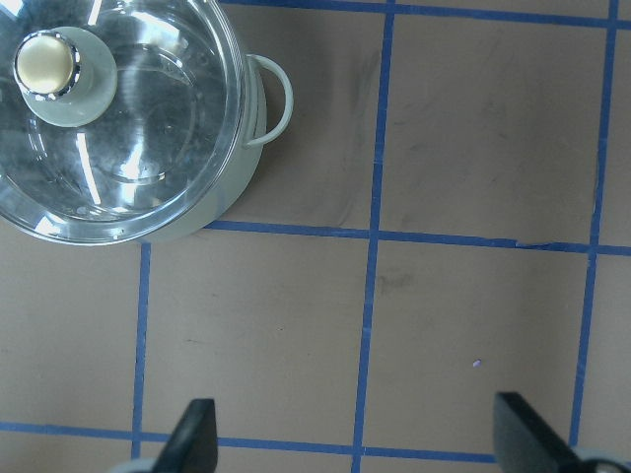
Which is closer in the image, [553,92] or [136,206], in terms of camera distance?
[136,206]

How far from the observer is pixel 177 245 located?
0.49 meters

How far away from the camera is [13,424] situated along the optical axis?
0.50m

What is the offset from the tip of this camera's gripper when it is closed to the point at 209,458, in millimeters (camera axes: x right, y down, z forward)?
(-44, 7, -24)

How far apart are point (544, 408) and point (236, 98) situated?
45.5 centimetres

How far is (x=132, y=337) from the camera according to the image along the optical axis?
497 mm

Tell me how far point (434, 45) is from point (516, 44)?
0.09 meters

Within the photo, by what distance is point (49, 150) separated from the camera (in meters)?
0.38

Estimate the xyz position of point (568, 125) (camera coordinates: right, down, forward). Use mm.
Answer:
(263, -115, 483)

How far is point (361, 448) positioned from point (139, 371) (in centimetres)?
25.8

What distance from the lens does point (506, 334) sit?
495mm

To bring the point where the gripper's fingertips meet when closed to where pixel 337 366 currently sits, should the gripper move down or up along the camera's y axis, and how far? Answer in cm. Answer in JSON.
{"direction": "down", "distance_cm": 8.5}

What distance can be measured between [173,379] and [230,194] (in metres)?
0.22

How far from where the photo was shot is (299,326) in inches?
19.52

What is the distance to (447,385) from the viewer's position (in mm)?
498

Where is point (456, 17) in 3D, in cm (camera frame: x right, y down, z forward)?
(14.2, -22.7, 47.8)

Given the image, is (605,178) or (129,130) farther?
(605,178)

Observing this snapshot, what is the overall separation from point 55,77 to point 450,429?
0.49 m

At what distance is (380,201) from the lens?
1.602ft

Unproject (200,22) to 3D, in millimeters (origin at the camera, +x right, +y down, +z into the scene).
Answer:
(-96, -168, 361)

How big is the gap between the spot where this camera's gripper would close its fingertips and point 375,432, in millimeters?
380

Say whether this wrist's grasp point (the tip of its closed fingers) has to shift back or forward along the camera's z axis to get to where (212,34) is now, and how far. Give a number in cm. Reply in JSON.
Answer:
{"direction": "forward", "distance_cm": 20.0}

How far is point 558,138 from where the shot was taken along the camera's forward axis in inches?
19.06

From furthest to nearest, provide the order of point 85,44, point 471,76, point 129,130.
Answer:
1. point 471,76
2. point 129,130
3. point 85,44

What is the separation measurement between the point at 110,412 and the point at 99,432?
2.7 cm

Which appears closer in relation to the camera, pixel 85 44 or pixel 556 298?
pixel 85 44

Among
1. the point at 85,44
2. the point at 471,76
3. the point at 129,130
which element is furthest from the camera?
the point at 471,76
